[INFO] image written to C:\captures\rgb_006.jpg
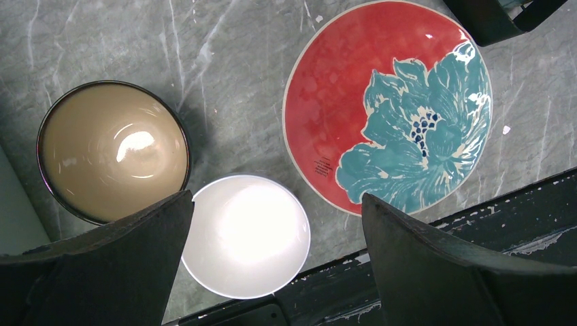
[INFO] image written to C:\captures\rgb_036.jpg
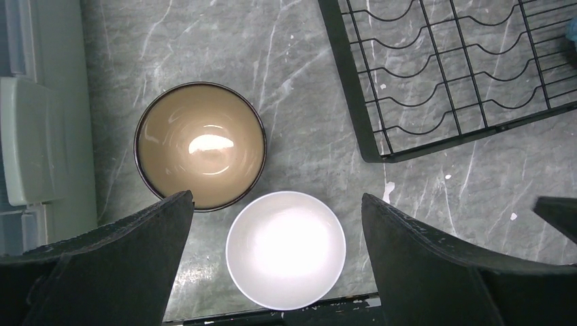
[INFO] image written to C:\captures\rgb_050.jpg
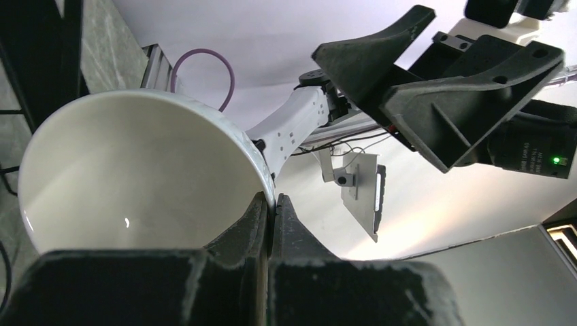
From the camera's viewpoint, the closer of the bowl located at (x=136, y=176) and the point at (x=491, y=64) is the bowl located at (x=136, y=176).
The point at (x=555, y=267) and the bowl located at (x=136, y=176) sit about 302.3 cm from each other.
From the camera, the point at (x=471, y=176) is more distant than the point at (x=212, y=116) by 136.7 cm.
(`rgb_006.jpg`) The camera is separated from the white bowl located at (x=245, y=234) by 31.4 cm.
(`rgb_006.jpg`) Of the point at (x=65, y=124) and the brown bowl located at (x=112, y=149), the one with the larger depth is the brown bowl located at (x=112, y=149).
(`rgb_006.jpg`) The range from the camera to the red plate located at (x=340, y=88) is 29.9 cm.
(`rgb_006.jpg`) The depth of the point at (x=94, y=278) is 7.4 cm.
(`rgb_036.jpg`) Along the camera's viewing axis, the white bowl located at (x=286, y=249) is 34.2 cm out.
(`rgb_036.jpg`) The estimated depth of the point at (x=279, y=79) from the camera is 35.3 cm.
